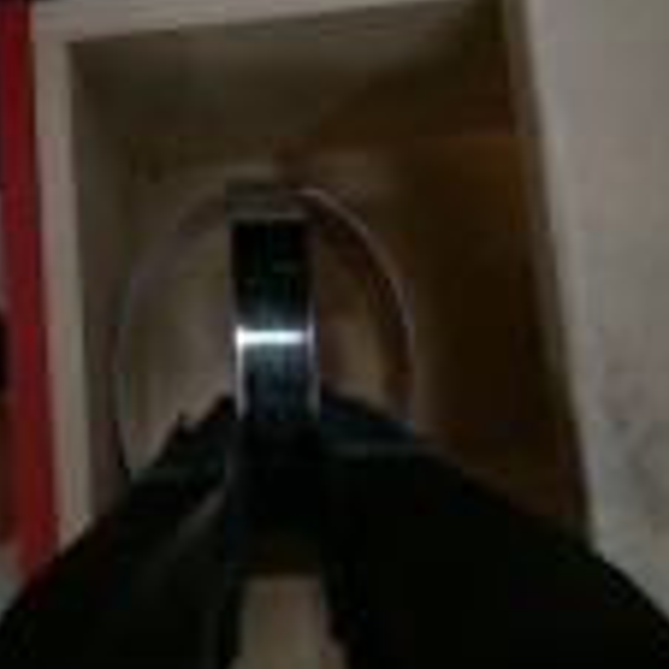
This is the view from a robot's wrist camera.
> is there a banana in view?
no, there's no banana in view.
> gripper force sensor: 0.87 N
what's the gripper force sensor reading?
0.87 N
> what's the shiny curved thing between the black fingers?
a metallic ring or band
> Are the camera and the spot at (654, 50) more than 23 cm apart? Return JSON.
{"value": false}
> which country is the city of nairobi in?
kenya
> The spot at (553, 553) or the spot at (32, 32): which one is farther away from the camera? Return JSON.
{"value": "spot at (32, 32)"}
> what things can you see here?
black gripper fingers, shiny curved bands, a wooden box, a red strip
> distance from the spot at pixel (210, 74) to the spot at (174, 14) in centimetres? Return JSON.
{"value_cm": 2.0}
